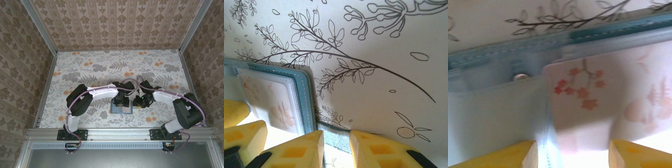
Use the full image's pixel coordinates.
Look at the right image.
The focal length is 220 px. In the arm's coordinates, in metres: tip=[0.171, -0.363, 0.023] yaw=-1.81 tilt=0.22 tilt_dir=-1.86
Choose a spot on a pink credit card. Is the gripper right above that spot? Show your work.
Pink credit card: pixel (613, 96)
Where the gripper would land: (573, 144)
Error right in the picture: about 0.017 m
Error up in the picture: about 0.023 m
Picture right, in the arm's axes = (cos(yaw), sin(yaw)) = (cos(-1.81), sin(-1.81)) = (-0.237, -0.972)
Picture up, in the arm's axes = (-sin(yaw), cos(yaw)) = (0.972, -0.237)
Move = error right * picture right + error up * picture up = 0.017 * (-0.237, -0.972) + 0.023 * (0.972, -0.237) = (0.018, -0.022) m
Goal = tip + move = (0.171, -0.363) + (0.018, -0.022) = (0.189, -0.385) m
Length of the move = sqrt(0.018^2 + (-0.022)^2) = 0.028 m
Lined up (within 0.02 m)? 0.028 >= 0.02, so no
